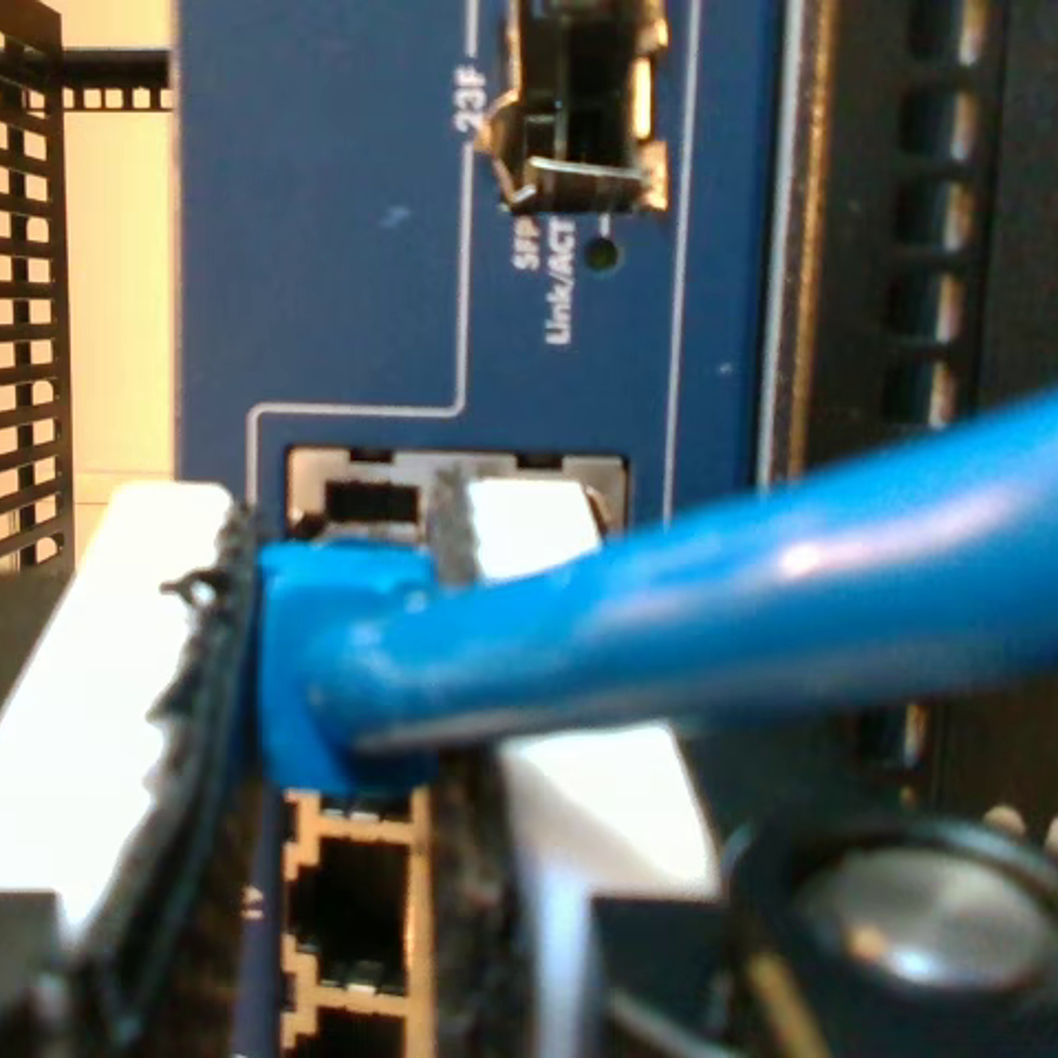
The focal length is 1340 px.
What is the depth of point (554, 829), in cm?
6.7
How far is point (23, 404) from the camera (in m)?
0.473
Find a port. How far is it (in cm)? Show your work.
Pixel: (571, 142)
Endpoints: (492, 106), (653, 106)
Size in pixels = 653 - 492 = 161 px
True size ≈ 1.1 cm
Distance = focal length × true size / size in pixels = 1340 × 1.1 / 161 = 9.2 cm
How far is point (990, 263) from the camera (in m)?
0.086
